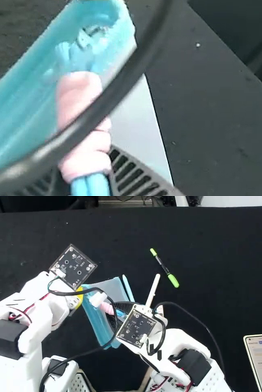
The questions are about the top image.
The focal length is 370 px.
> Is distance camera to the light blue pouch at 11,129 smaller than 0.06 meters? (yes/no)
No.
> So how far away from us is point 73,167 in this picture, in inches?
4.1 inches.
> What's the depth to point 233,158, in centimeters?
40.3 centimeters.
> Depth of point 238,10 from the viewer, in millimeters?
773 millimeters.
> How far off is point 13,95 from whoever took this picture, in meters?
0.132 meters.
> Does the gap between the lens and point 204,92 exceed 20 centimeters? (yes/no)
Yes.
